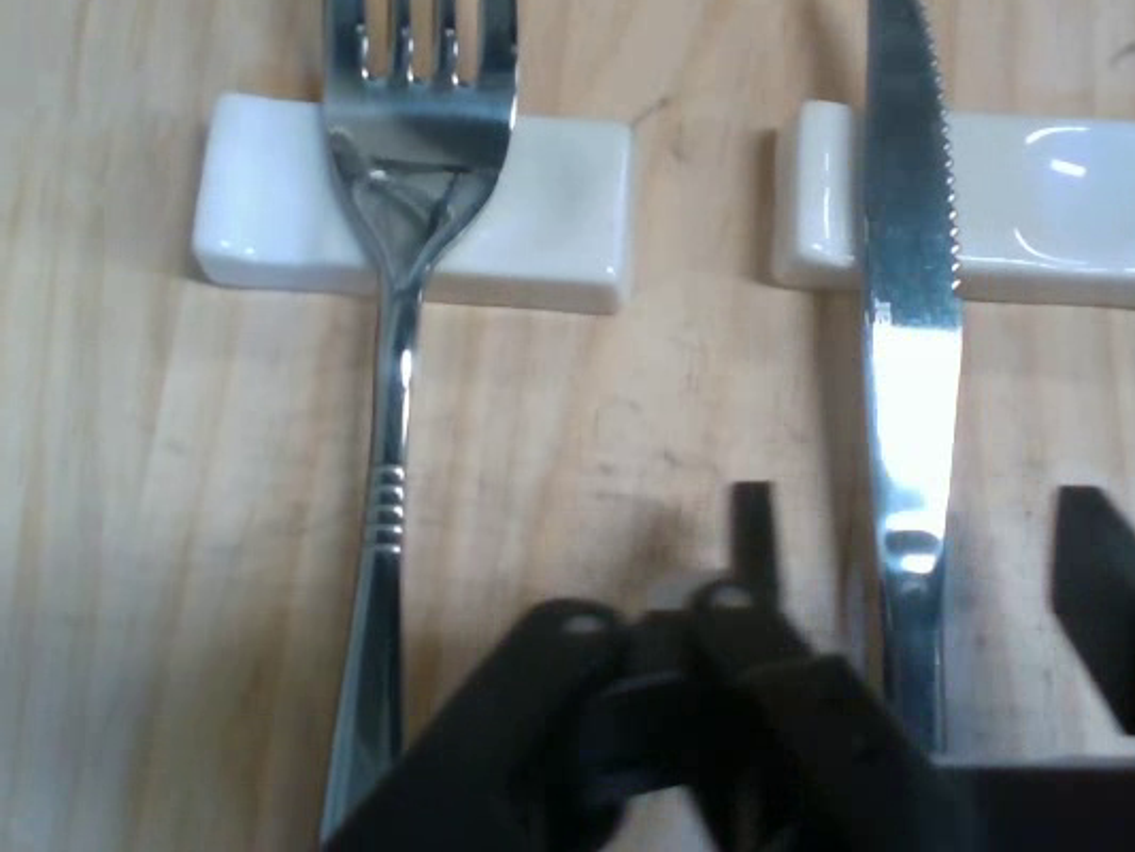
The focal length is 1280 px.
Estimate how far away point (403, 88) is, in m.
0.21
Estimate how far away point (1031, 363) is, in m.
0.24
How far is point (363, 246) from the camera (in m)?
0.22
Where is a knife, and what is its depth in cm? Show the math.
Pixel: (906, 299)
Opposite edges: (863, 336), (961, 334)
Apparent size = √((961 − 863)² + (336 − 334)²) = 98 px
Real size ≈ 1.7 cm
Depth = focal length × real size / apparent size = 1280 × 1.7 / 98 = 22.2 cm
